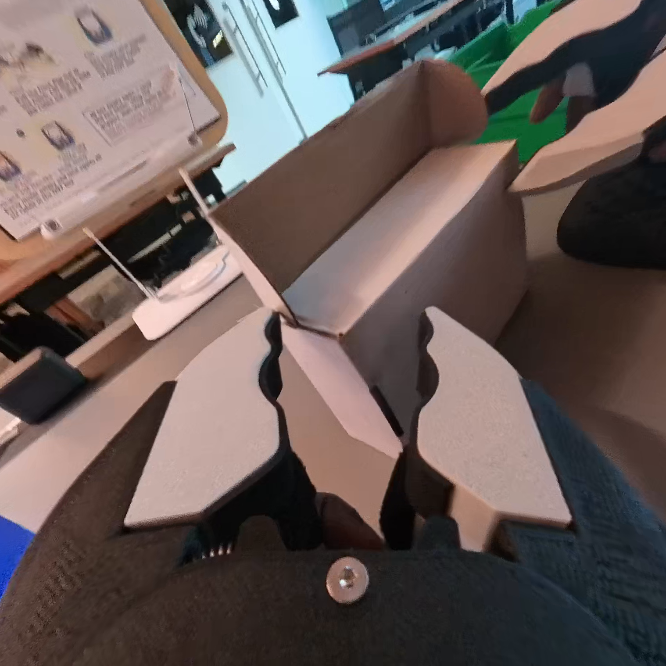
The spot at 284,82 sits 4.6 m from the camera.
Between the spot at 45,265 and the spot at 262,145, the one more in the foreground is the spot at 45,265.
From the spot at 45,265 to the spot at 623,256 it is 1.7 m.
